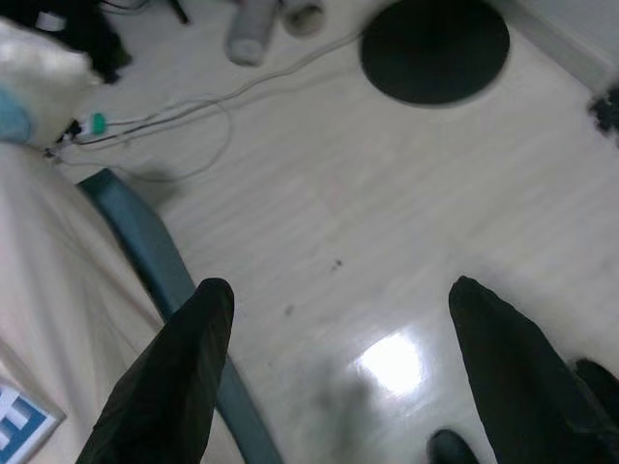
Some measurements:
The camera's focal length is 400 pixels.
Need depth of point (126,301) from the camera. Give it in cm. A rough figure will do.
43 centimetres

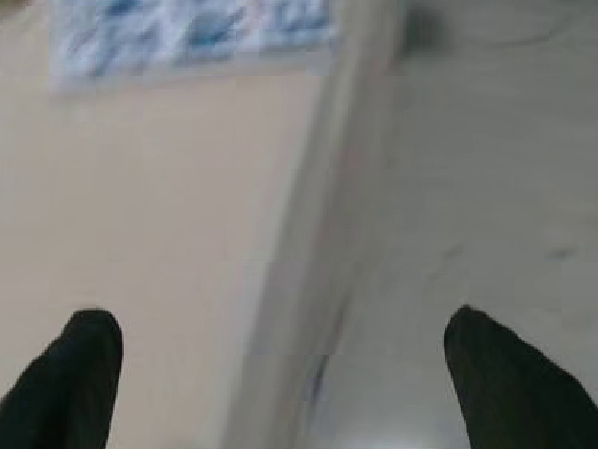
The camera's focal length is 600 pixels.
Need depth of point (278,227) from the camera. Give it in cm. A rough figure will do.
35 centimetres

